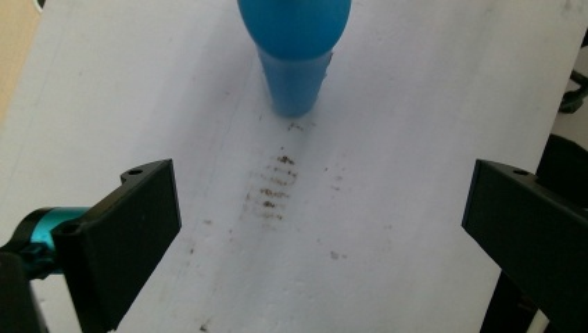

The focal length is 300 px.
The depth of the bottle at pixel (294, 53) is 0.132 m.
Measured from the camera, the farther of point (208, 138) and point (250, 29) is point (208, 138).
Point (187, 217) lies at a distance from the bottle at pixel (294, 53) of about 0.211 m.
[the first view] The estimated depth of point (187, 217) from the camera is 0.288 m.
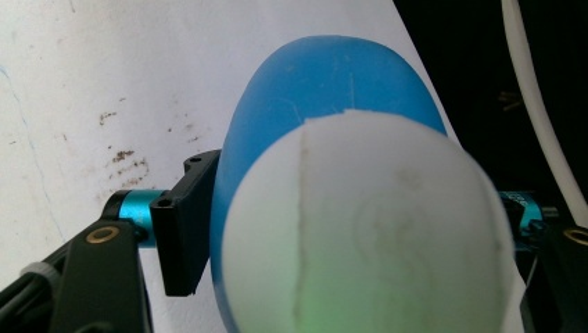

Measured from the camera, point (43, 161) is 0.226 m away.
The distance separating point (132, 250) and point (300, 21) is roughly 0.220 m.
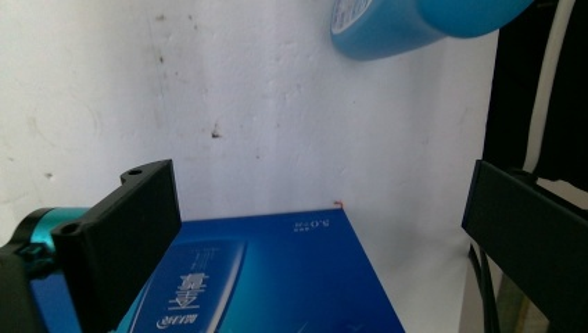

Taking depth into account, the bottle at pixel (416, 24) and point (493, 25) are 0.026 m apart.
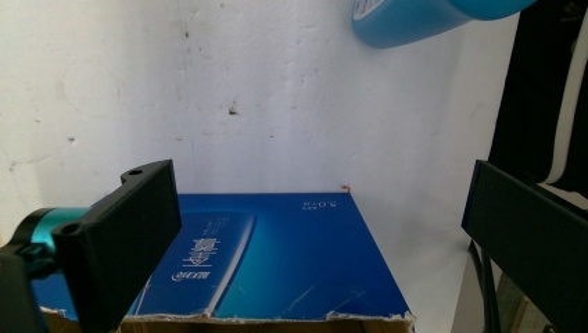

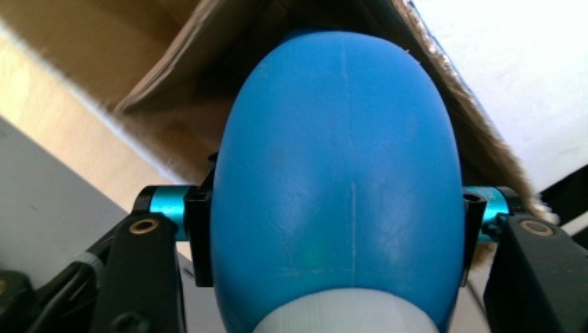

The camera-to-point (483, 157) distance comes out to 0.110 m.
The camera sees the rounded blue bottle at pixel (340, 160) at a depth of 0.065 m.
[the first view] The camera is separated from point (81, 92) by 0.286 m.
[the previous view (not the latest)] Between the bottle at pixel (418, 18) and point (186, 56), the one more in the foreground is the bottle at pixel (418, 18).
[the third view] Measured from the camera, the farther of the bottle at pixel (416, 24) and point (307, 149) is point (307, 149).
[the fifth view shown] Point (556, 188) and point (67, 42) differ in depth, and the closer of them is point (67, 42).
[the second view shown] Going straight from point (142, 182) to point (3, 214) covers 0.105 m.
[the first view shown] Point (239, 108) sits 0.290 m from the camera.
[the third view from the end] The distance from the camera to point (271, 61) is 0.257 m.
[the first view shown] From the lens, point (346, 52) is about 0.293 m away.
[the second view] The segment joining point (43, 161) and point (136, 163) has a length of 0.071 m.
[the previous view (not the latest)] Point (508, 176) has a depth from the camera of 0.082 m.
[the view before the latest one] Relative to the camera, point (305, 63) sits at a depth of 0.270 m.
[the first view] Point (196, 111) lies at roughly 0.289 m from the camera.
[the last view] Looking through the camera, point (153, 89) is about 0.111 m away.
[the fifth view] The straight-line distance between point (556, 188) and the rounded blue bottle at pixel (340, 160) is 0.419 m.
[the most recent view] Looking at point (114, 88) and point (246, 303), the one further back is point (114, 88).
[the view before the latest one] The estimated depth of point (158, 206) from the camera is 0.087 m.
